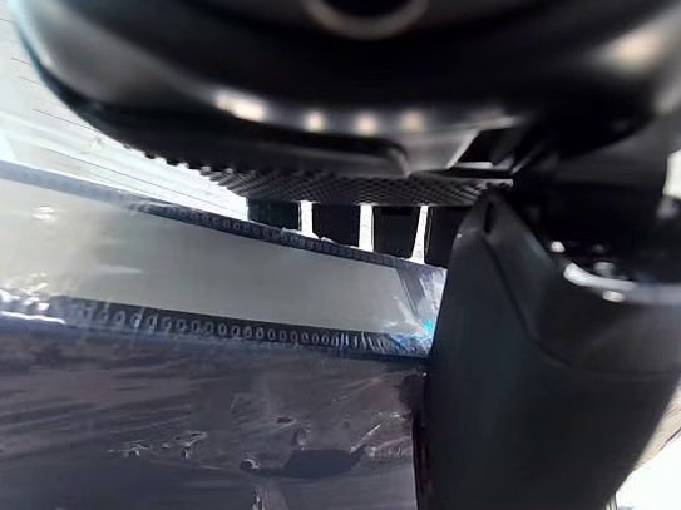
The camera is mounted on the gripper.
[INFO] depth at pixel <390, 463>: 8.9 cm
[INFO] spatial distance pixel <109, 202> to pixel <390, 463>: 9.1 cm
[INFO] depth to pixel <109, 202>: 9.0 cm
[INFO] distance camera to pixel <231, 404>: 7.2 cm
